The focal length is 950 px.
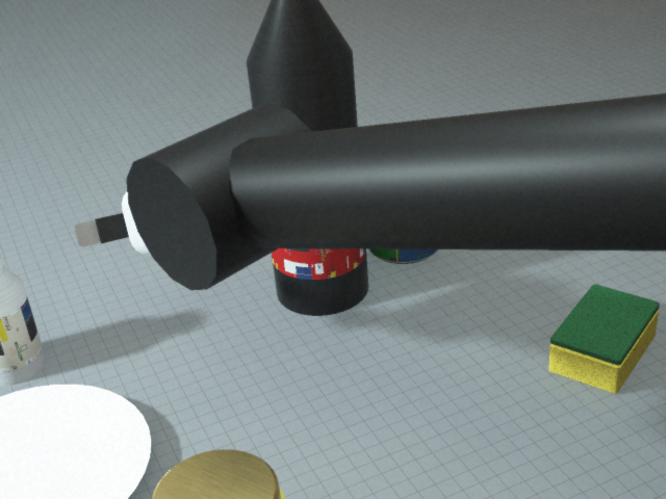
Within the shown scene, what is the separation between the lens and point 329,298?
86.2 cm

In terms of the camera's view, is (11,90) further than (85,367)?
Yes

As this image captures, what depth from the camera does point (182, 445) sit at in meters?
0.740

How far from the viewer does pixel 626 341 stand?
750 millimetres

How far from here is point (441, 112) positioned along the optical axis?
4.031 ft

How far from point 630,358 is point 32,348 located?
0.497 meters

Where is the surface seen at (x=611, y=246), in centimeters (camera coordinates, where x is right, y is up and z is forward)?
(11.8, 0.1, 40.5)

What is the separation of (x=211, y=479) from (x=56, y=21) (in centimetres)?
133.1

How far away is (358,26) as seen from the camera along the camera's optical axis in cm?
153.7

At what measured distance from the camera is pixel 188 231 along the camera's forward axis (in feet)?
1.788

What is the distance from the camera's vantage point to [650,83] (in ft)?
4.120

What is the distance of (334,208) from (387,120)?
754 mm

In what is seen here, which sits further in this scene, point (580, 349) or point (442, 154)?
point (580, 349)

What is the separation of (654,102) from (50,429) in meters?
0.556

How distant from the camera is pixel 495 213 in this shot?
0.422 metres

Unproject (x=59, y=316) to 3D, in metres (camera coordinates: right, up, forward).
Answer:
(-0.259, -0.064, 0.902)

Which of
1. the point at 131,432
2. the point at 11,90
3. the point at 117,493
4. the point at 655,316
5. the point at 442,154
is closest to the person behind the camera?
the point at 442,154

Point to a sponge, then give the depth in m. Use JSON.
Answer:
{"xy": [604, 338], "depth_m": 0.755}
